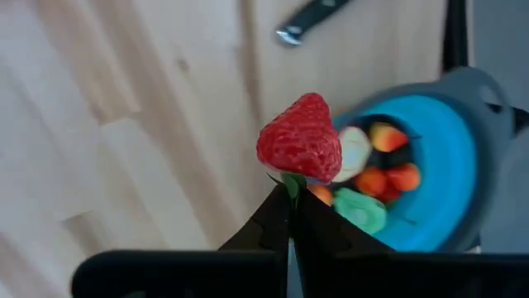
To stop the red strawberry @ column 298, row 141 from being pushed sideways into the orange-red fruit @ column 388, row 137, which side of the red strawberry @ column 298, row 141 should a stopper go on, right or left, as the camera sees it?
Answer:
Right
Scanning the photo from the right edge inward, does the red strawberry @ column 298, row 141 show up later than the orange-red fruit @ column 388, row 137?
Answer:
Yes
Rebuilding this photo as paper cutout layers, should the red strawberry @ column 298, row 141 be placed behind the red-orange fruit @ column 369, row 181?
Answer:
No
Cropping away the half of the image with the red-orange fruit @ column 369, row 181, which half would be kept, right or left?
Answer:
Left
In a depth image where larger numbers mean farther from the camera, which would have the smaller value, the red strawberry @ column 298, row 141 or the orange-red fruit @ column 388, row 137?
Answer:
The red strawberry
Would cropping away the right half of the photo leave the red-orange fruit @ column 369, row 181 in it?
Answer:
No
